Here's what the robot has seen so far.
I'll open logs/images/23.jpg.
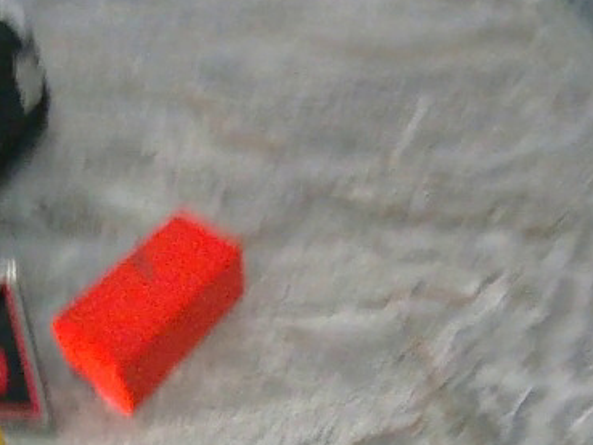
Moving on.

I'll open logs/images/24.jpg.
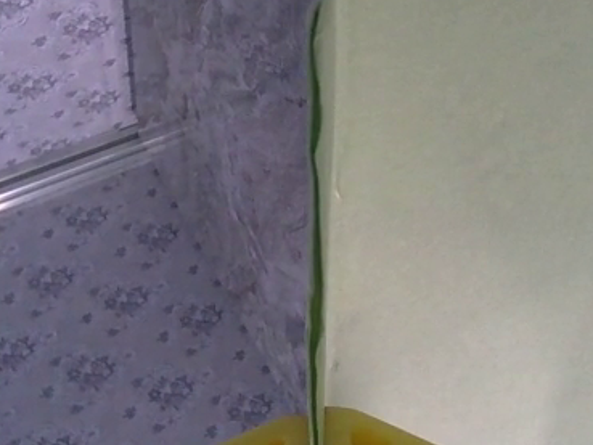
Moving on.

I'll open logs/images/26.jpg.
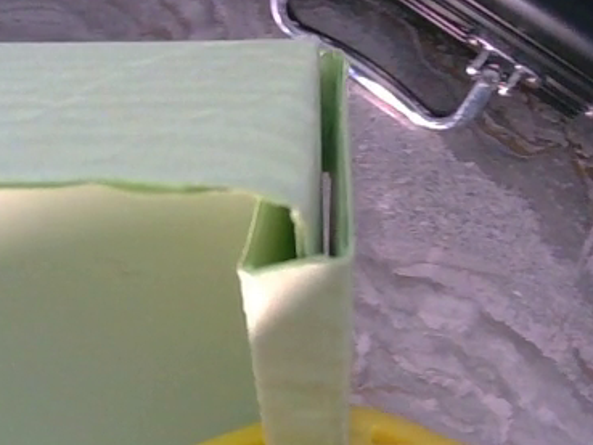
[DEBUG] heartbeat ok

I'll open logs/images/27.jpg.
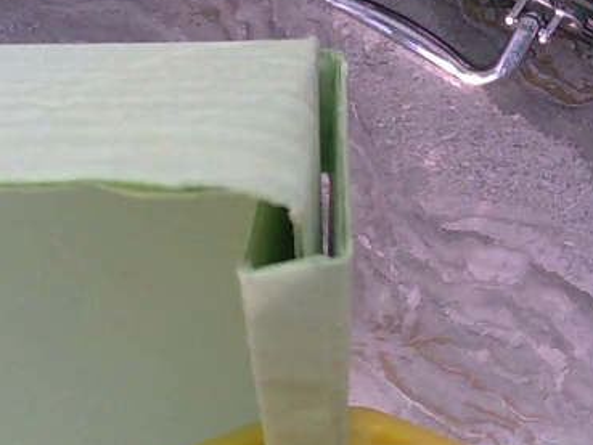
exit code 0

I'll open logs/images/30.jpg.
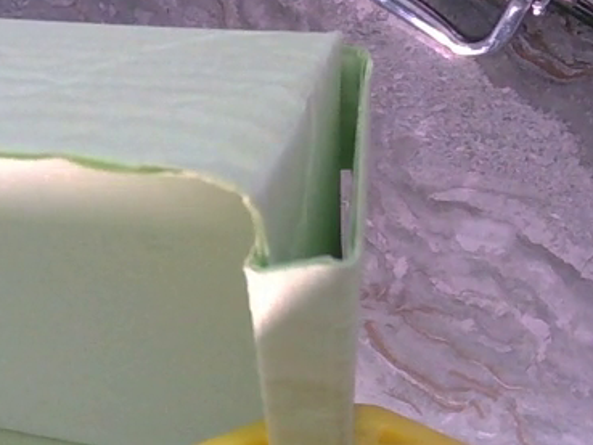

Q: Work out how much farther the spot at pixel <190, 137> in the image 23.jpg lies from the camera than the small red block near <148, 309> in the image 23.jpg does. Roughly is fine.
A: By about 10 centimeters.
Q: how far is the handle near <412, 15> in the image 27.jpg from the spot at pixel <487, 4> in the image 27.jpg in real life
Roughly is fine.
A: Looks like 3 centimeters.
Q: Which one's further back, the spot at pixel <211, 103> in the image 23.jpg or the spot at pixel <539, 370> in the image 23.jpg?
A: The spot at pixel <211, 103> in the image 23.jpg is deeper.
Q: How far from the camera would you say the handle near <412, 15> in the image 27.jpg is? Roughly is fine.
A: Close to 28 centimeters.
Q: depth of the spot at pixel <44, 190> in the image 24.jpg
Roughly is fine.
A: I'd estimate 76 centimeters.
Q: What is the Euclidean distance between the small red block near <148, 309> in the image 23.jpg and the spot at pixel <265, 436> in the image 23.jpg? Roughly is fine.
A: 6 centimeters or so.
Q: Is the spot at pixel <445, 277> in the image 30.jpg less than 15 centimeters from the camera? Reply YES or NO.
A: NO.
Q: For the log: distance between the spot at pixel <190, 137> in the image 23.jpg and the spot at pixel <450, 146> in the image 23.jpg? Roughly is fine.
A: It comes to 12 centimeters.
